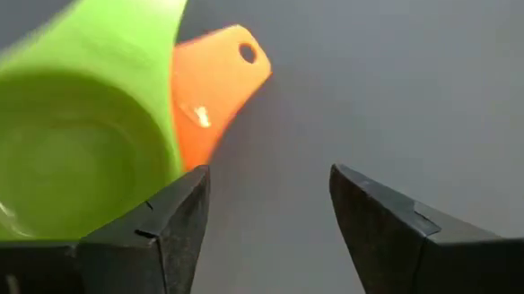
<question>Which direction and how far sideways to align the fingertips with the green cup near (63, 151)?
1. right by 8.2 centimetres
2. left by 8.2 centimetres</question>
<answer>2. left by 8.2 centimetres</answer>
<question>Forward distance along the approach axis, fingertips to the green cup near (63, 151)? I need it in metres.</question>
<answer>0.006 metres</answer>
